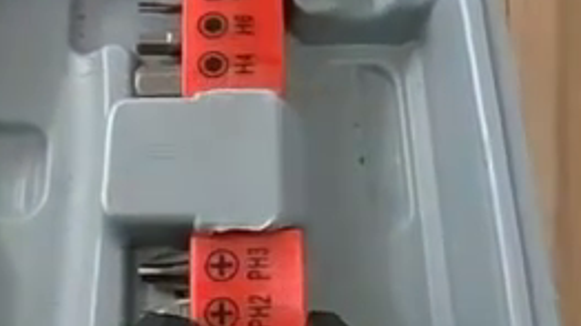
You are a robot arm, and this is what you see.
<question>Of the spot at pixel x=562, y=72 and the spot at pixel x=342, y=265, which is a longer way from the camera?</question>
<answer>The spot at pixel x=562, y=72.</answer>
<question>Of the spot at pixel x=85, y=233 and the spot at pixel x=546, y=191, which is a longer way from the camera?</question>
<answer>The spot at pixel x=546, y=191.</answer>
<question>The spot at pixel x=284, y=140 — depth?</question>
<answer>Roughly 0.099 metres.</answer>
